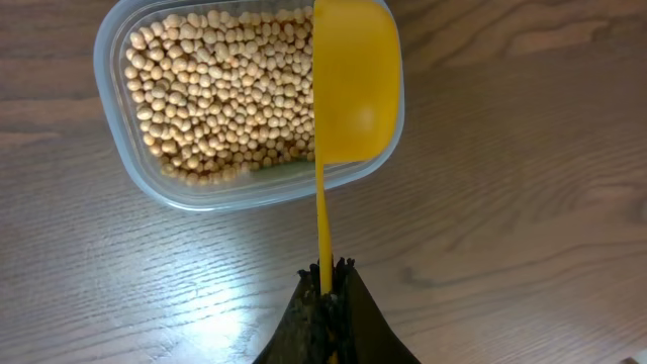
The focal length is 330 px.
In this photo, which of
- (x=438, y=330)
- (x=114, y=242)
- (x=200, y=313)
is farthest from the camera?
(x=438, y=330)

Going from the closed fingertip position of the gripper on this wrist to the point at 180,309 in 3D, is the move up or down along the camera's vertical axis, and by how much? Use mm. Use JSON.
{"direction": "down", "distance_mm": 71}

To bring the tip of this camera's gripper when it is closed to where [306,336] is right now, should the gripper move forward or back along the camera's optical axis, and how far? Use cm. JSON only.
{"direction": "back", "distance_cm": 2.9}

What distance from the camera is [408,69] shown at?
0.894 ft

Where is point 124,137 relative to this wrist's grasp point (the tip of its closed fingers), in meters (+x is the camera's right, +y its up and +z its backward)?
(-0.097, 0.056, -0.066)

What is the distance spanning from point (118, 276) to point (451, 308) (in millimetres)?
319

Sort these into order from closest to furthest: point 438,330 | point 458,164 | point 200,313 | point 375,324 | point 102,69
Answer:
1. point 375,324
2. point 102,69
3. point 200,313
4. point 458,164
5. point 438,330

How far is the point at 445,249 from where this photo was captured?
330mm

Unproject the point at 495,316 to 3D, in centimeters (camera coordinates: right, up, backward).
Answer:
(20.3, -15.8, -37.5)

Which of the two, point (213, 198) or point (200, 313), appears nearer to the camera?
point (213, 198)

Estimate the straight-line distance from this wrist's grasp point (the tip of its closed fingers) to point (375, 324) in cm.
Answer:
3.2

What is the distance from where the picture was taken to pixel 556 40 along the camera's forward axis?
1.013 feet

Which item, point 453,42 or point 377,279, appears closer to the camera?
point 453,42

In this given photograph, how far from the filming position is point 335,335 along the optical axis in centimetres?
6.6

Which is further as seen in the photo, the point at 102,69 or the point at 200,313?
the point at 200,313

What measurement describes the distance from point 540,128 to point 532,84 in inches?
1.86

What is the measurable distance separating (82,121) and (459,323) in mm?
396

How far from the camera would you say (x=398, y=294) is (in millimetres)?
326

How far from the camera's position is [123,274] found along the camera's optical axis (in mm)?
246

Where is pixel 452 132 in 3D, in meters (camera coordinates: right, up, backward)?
(0.121, 0.043, -0.300)

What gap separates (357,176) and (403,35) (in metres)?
0.139

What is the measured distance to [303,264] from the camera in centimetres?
28.9

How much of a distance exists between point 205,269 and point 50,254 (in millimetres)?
106

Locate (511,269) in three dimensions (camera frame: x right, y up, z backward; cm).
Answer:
(21.3, -10.0, -36.4)

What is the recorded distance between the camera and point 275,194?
0.191 m

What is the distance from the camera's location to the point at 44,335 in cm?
24.0

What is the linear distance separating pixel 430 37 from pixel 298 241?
0.666 feet
